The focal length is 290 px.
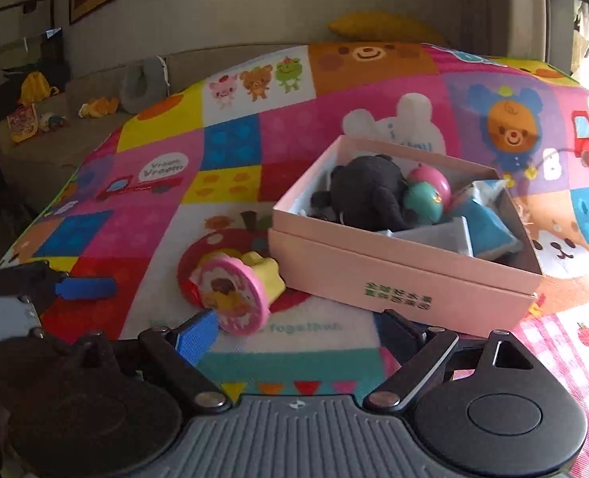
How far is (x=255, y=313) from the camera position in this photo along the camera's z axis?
0.590 feet

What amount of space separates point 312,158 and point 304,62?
0.170 metres

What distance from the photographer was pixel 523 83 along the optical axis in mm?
300

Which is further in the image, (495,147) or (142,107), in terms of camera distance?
(142,107)

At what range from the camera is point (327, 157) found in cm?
29.7

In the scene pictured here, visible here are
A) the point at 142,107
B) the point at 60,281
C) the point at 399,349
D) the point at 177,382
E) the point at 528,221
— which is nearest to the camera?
the point at 177,382

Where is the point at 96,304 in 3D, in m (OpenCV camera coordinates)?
(-0.171, 0.056, 0.210)

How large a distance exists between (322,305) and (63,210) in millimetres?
431

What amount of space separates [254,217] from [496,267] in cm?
24.0

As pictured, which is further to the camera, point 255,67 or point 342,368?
point 255,67

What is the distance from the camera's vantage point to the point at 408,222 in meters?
0.239

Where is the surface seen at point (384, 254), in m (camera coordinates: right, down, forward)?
(0.057, 0.010, 0.183)

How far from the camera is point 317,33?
3.337ft

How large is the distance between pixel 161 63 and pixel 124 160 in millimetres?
960

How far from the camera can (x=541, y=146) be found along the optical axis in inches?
12.14

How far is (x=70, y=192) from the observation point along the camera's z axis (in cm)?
42.7

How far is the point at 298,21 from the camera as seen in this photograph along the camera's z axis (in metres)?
1.015

